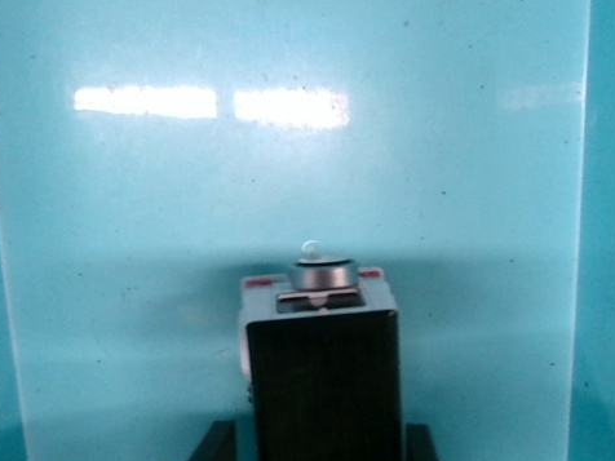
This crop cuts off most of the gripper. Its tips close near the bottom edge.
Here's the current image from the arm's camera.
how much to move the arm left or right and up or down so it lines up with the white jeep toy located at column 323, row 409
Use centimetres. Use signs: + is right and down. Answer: (+0.1, -2.1)
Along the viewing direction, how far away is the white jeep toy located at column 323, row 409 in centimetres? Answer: 14.5
